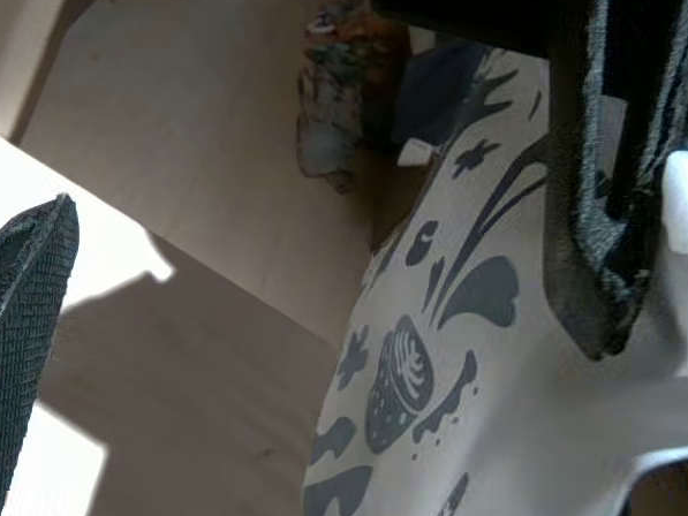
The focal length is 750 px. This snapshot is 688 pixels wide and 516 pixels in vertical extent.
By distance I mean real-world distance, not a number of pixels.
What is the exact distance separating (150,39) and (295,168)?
1.376 ft

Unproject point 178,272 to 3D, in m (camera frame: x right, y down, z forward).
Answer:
(-0.070, 0.006, 0.308)

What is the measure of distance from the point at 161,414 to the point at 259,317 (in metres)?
0.07

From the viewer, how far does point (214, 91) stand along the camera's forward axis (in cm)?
160.1

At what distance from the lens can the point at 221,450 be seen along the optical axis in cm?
27.2

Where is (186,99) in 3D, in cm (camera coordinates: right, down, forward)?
(-33.1, -33.0, 153.3)

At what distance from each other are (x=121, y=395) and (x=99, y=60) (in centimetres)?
133.8

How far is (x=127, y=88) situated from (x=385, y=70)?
62.9 centimetres

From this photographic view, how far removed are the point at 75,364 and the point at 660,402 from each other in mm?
222

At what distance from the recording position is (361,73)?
1771 mm

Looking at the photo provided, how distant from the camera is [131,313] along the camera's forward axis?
0.930 ft

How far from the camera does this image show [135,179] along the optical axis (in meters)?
1.33

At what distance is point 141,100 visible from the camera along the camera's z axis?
4.772 ft

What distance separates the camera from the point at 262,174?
153.4 centimetres

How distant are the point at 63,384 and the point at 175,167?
1.20 meters

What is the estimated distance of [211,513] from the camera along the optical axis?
0.26 m

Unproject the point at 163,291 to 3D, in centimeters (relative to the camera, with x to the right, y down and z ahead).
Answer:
(-7.4, 1.4, 29.8)

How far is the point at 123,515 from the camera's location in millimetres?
237
